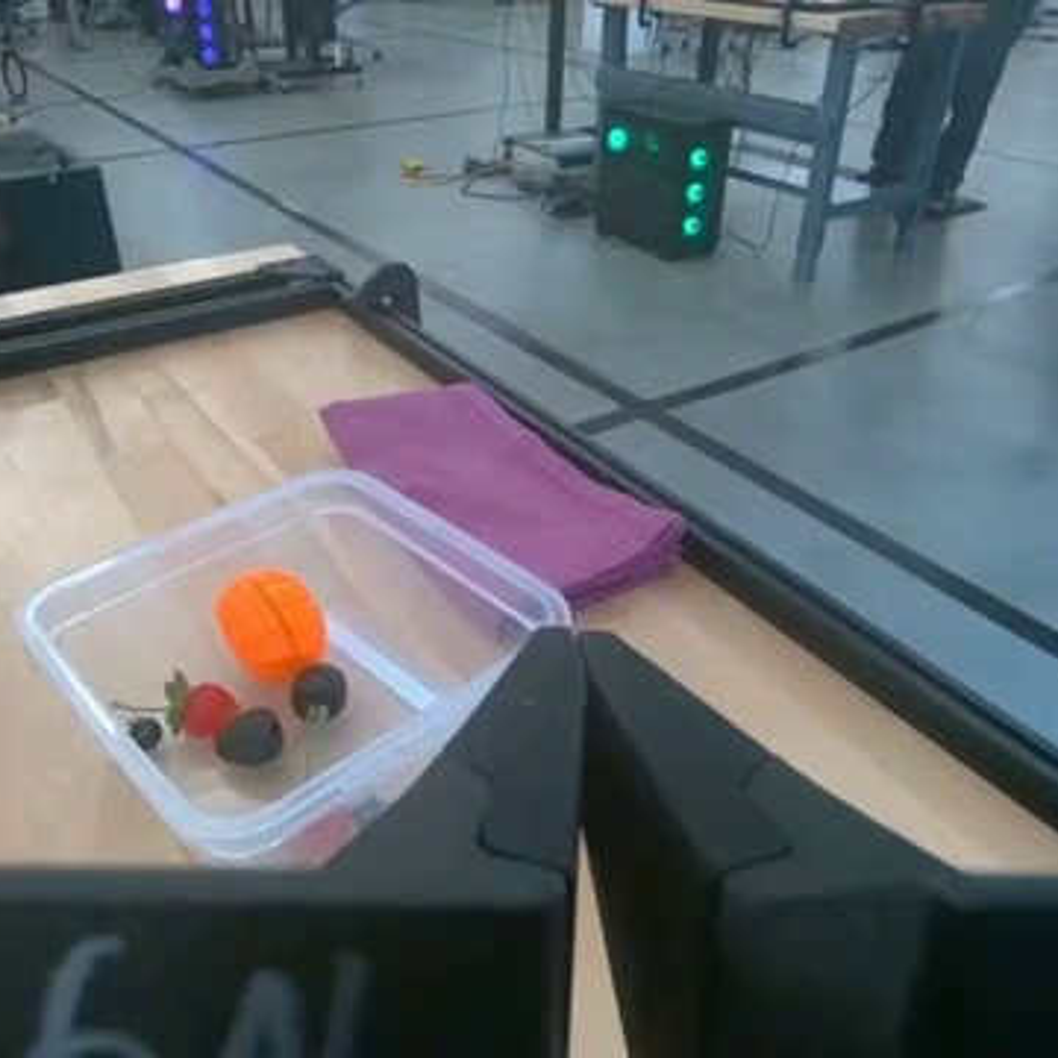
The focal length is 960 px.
What would you say the width of the orange ball is?
Answer: roughly 1.6 in
Need depth of the orange ball from the camera.
Answer: roughly 16.2 in
